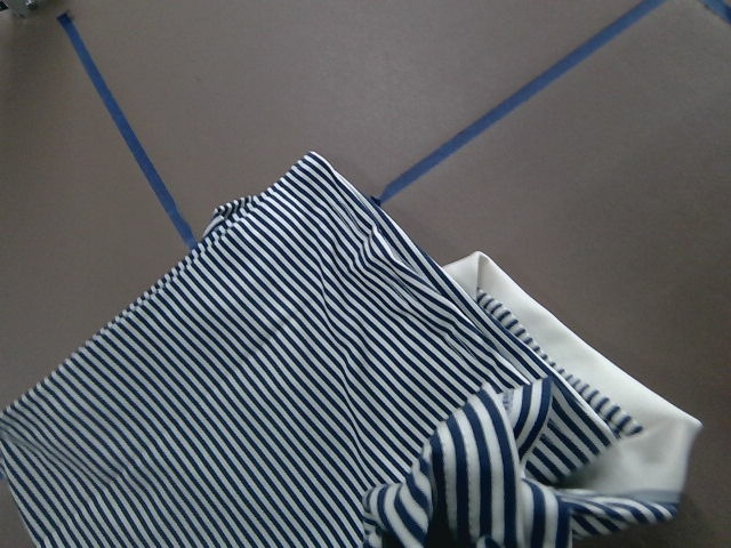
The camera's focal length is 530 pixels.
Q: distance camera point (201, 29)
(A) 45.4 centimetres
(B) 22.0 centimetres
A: A
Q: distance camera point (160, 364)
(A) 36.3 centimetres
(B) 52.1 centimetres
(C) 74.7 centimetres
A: A
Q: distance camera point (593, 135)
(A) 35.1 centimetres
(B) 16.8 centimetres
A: A
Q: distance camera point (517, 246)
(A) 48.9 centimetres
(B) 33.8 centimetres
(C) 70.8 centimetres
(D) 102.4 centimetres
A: B
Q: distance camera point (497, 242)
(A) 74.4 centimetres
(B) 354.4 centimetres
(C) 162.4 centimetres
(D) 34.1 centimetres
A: D
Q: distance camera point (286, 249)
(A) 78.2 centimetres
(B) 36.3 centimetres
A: B
